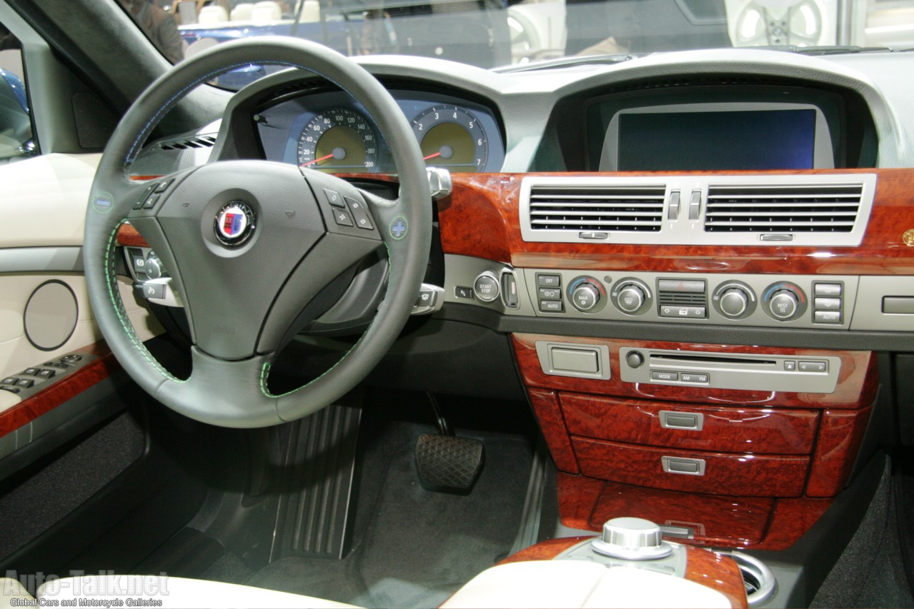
- the numbered speedometer dial located at (338, 143) physical width: 10 cm
- estimated width of the leather steering wheel rim: 37 cm
- width of the black steering wheel: 37 cm
- the black steering wheel camera distance: 109 cm
